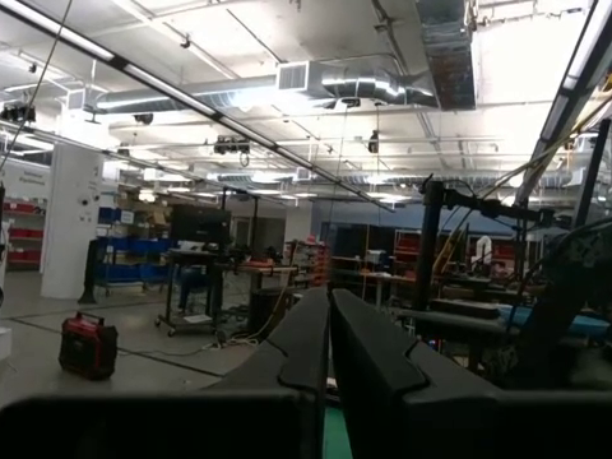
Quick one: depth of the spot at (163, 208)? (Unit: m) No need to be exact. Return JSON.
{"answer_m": 6.3}
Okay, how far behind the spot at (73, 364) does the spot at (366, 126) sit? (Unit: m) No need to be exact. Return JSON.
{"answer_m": 2.3}
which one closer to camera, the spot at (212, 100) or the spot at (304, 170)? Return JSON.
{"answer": "spot at (212, 100)"}
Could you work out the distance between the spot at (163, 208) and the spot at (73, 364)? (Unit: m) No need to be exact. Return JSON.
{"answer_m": 3.1}
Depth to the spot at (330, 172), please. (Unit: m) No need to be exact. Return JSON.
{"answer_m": 6.2}
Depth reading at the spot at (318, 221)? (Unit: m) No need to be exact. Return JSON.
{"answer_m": 6.3}
